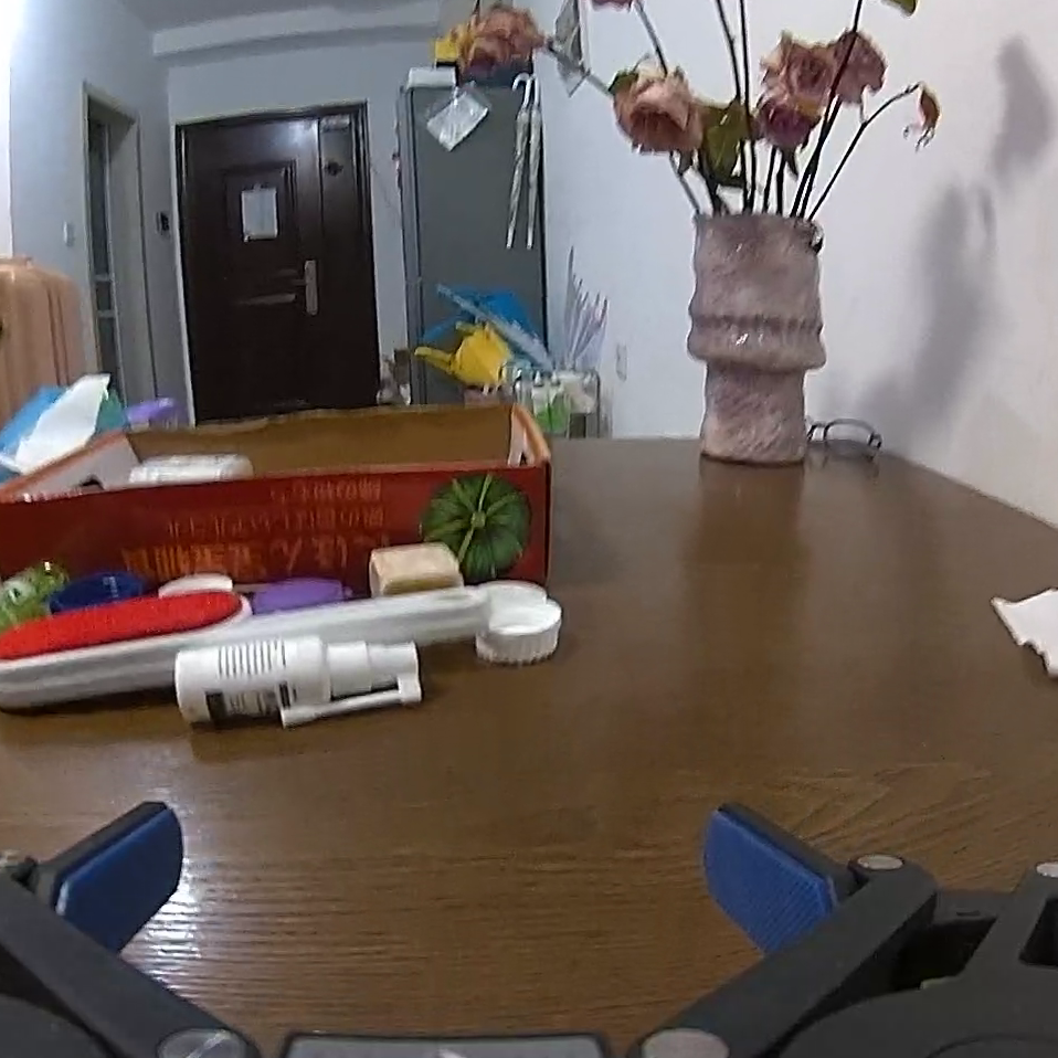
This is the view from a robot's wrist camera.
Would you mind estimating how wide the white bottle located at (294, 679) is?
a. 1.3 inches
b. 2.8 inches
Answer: a
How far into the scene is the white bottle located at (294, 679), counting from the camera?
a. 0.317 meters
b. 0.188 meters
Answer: a
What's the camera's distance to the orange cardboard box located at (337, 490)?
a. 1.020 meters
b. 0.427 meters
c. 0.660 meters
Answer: b
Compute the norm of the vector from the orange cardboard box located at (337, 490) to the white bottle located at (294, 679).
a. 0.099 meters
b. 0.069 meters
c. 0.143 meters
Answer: c
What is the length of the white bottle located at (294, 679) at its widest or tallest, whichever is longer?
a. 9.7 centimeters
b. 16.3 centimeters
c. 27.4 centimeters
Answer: a
